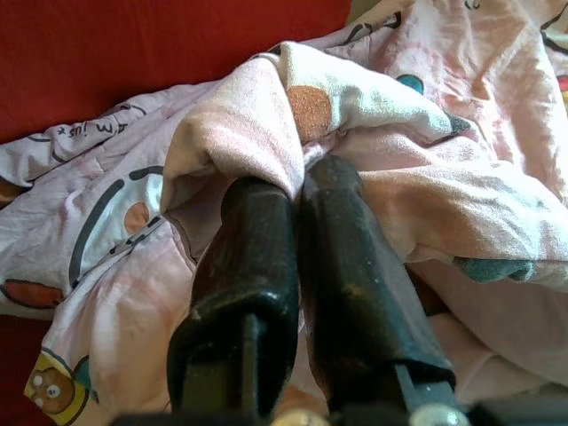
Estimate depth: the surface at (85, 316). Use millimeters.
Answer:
362 millimetres
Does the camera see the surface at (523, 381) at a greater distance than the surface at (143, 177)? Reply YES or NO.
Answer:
NO
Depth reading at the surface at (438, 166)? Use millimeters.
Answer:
101 millimetres
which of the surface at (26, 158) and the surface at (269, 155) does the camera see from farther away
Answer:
the surface at (26, 158)
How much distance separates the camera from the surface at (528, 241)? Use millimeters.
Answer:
89 millimetres
